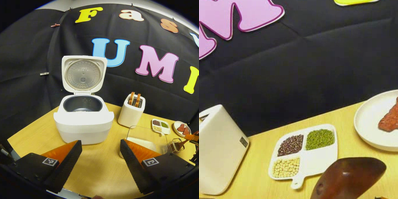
<question>Range to point (374, 41), in inches?</question>
<answer>Roughly 20.7 inches from the viewpoint.</answer>
<question>Could you work out the distance between the wooden spoon at pixel (331, 198) and point (251, 7), in inches?</question>
<answer>Around 22.8 inches, point to point.</answer>
<question>Quick one: the wooden spoon at pixel (331, 198) or point (251, 7), which is farther out from the camera?</question>
<answer>Point (251, 7) is more distant.</answer>
<question>For this image, determine the depth of point (268, 138). In inches, please.</question>
<answer>It's roughly 19.8 inches from the lens.</answer>
<question>In terms of distance from the camera, does point (220, 26) exceed point (222, 179)? (yes/no)</question>
<answer>yes</answer>
<question>Depth reading at point (250, 145), in inches?</question>
<answer>I'd estimate 20.1 inches.</answer>
